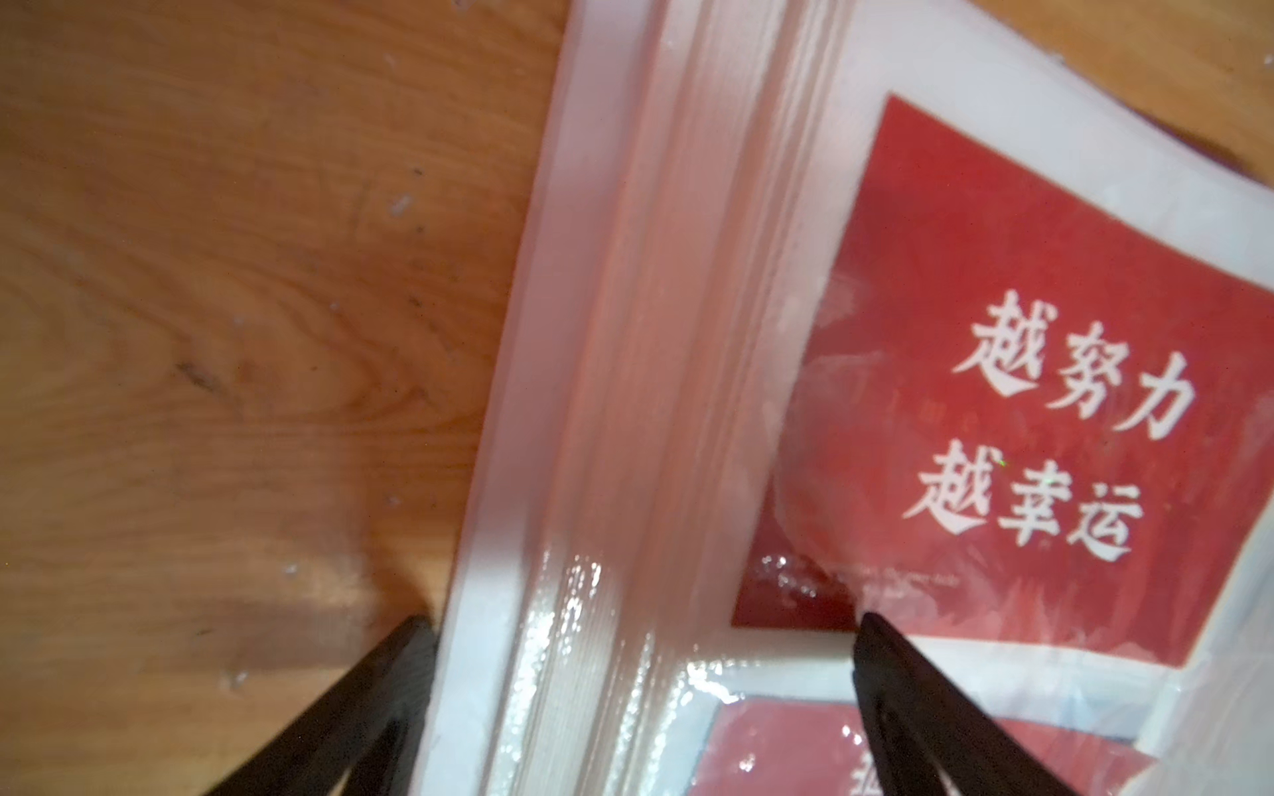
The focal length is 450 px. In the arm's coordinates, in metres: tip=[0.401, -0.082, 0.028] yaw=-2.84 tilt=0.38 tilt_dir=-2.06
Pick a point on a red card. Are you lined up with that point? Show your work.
Red card: pixel (1024, 465)
Spot straight below the gripper: (638, 640)
Error right in the picture ≈ 0.090 m
Error up in the picture ≈ 0.032 m
Picture right, in the arm's axes = (cos(yaw), sin(yaw)) = (cos(-2.84), sin(-2.84)) = (-0.955, -0.297)
Picture up, in the arm's axes = (-sin(yaw), cos(yaw)) = (0.297, -0.955)
Move = error right · picture right + error up · picture up = 0.090 · (-0.955, -0.297) + 0.032 · (0.297, -0.955) = (-0.076, -0.057) m
Target = tip + move = (0.401, -0.082) + (-0.076, -0.057) = (0.325, -0.139) m
Length of the move = √((-0.076)² + (-0.057)²) = 0.095 m
Lined up (within 0.02 m)? 0.095 ≥ 0.02, so no
